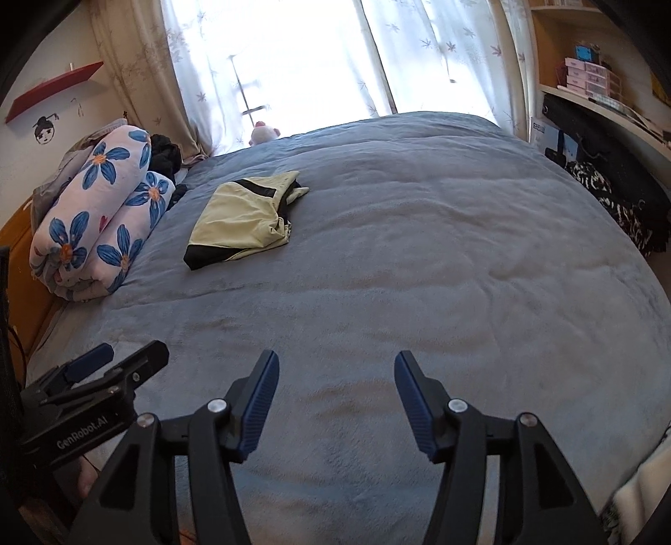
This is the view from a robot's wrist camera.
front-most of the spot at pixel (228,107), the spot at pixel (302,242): spot at pixel (302,242)
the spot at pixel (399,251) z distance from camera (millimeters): 427
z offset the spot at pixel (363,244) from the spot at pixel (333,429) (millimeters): 206
